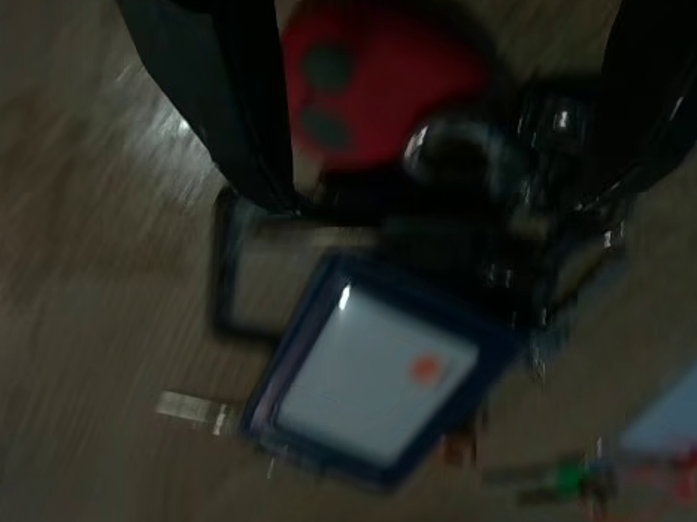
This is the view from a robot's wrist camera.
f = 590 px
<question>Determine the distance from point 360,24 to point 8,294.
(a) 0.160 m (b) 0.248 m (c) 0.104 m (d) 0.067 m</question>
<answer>a</answer>
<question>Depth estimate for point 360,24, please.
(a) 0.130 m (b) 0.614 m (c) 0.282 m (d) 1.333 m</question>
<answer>a</answer>
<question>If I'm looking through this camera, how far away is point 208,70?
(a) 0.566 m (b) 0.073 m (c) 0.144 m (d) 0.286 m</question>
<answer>b</answer>
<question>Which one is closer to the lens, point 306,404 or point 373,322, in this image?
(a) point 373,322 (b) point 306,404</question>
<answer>a</answer>
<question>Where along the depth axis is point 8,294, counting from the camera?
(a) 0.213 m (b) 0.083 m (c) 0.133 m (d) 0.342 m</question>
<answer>a</answer>
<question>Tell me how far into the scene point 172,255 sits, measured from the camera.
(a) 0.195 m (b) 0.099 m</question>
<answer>a</answer>
